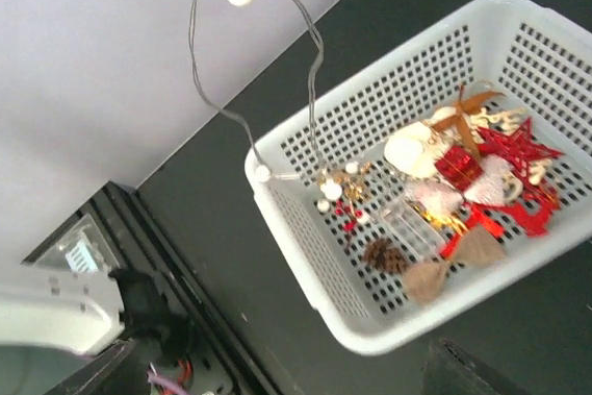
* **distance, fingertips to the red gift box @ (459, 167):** 39.3cm
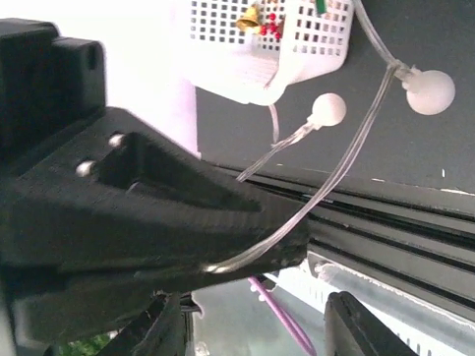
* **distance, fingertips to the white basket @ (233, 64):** 44.4cm
